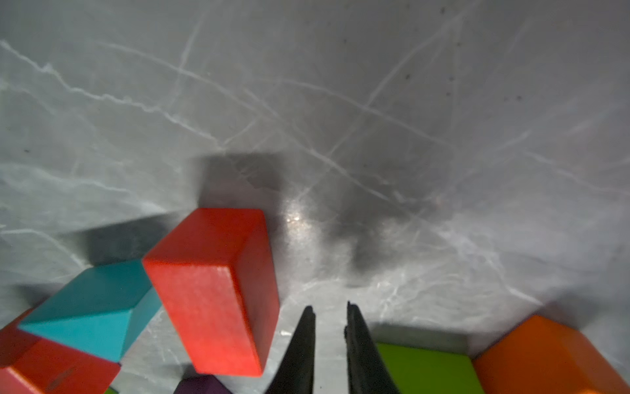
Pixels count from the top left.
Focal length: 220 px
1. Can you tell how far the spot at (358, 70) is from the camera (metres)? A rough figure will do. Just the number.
0.07
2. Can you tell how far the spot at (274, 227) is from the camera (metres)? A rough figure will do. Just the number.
0.10
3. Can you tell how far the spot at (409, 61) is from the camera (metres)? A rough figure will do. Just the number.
0.07
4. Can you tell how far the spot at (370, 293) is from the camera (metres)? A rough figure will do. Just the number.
0.11
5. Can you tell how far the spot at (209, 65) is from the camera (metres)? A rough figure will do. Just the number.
0.07
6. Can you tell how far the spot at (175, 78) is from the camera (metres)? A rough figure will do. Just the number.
0.07
